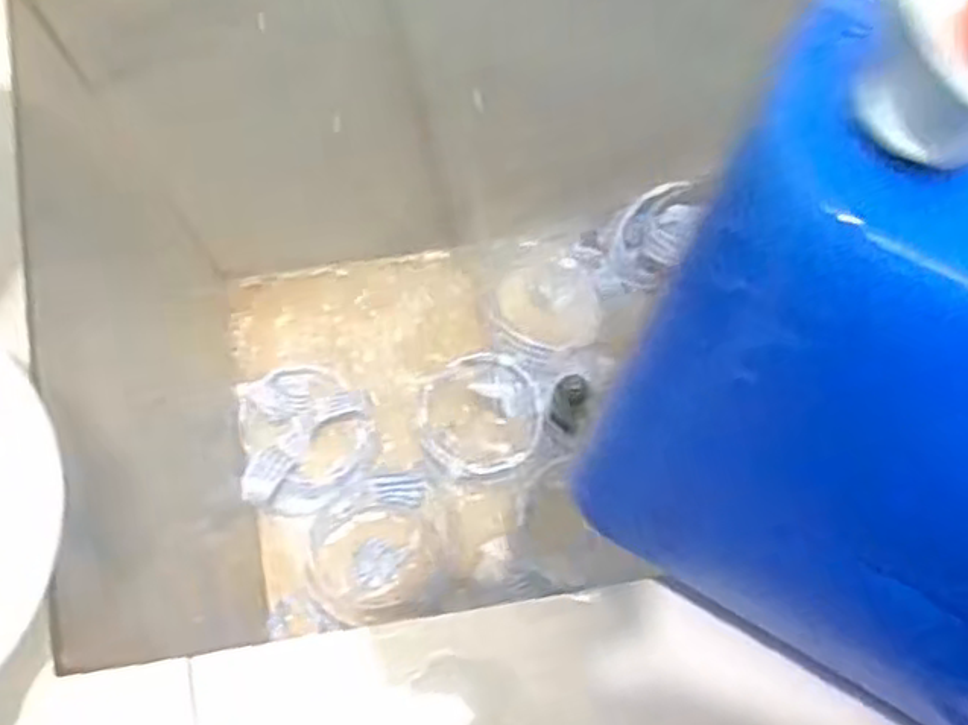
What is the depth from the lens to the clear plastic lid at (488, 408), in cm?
91.5
